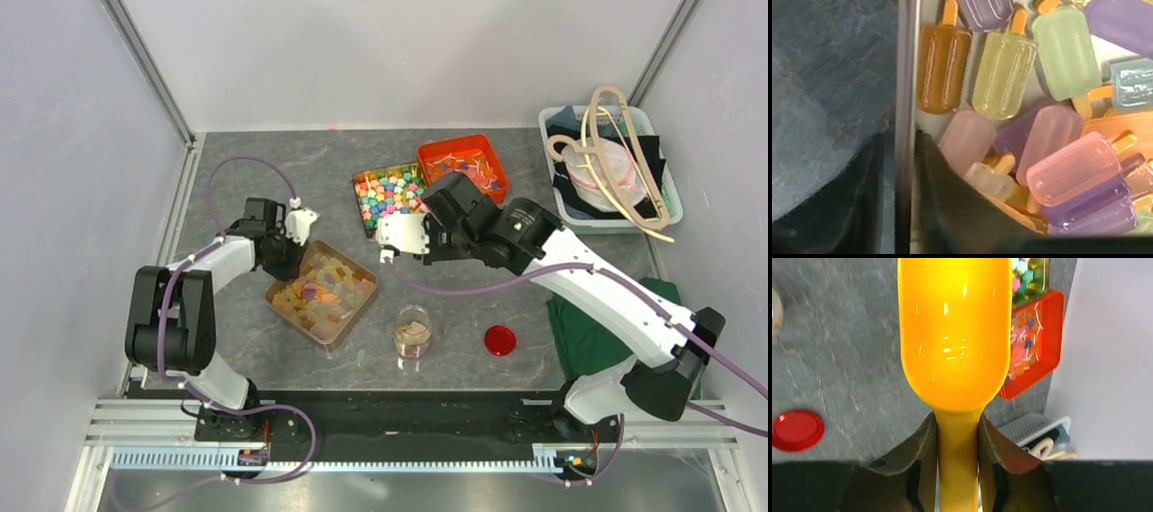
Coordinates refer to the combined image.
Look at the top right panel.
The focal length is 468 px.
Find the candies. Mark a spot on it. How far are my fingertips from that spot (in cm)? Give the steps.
Where the fingertips would meet: at (898, 145), depth ≈ 14.9 cm
Candies: at (1076, 49), depth ≈ 13.9 cm
Forward = object depth - fingertip depth = 13.9 - 14.9 = -1.0 cm
Right of the fingertips ≈ 5.3 cm
Down from the fingertips ≈ -3.0 cm
Distance = √(forward² + right² + down²) = √((-1.0)² + 5.3² + (-3.0)²) = 6.2 cm
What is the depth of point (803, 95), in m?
0.15
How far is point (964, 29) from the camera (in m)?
0.14
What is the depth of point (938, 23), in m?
0.14
